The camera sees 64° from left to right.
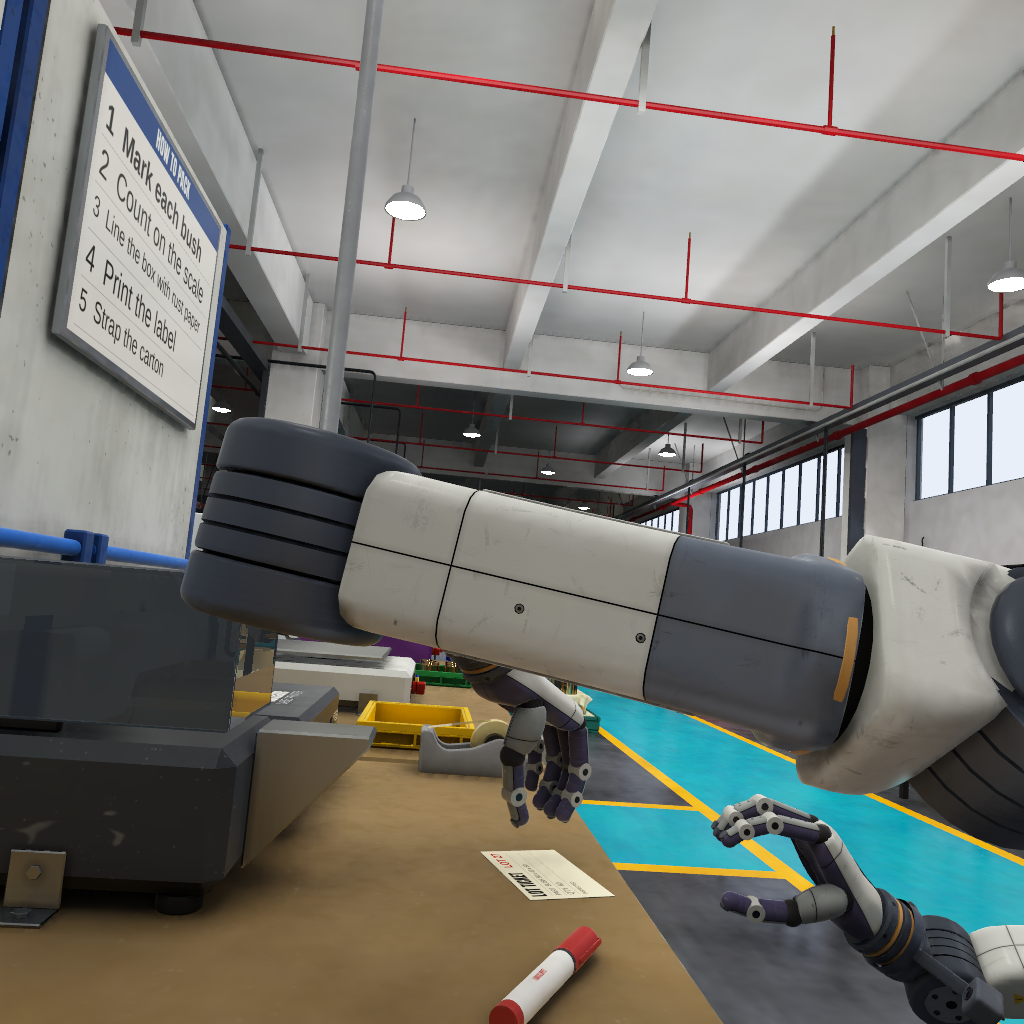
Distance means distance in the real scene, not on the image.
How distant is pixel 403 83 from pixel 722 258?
4053 mm

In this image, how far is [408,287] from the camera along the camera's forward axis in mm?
10426

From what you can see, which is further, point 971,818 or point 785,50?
point 785,50

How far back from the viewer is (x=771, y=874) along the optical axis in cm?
369.8

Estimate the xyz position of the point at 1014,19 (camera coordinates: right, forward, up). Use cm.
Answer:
(315.1, 516.8, 308.8)

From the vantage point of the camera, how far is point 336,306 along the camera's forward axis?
319.4 cm

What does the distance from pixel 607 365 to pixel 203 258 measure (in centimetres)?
1047.3

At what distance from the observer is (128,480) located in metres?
1.421

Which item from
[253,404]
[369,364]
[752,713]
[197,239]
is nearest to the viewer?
[752,713]

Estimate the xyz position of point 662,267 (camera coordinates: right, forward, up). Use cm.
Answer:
(168.3, 921.8, 273.5)

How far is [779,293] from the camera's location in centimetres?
952.7

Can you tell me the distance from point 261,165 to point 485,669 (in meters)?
7.788

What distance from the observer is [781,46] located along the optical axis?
5.576 m

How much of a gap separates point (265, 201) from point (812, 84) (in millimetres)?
5067

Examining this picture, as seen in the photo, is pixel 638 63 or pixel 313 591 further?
pixel 638 63

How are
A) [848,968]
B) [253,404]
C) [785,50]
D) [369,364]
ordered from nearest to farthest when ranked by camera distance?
1. [848,968]
2. [785,50]
3. [369,364]
4. [253,404]

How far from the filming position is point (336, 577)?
1.168ft

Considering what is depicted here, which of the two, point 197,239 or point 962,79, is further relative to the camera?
point 962,79

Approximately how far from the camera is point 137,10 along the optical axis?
4.549 metres

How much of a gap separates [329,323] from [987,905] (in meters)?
10.154

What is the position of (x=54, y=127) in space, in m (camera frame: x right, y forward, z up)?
(-0.589, 1.061, 0.495)

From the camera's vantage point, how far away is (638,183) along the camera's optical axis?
24.547 feet

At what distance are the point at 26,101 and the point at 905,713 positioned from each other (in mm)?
1150
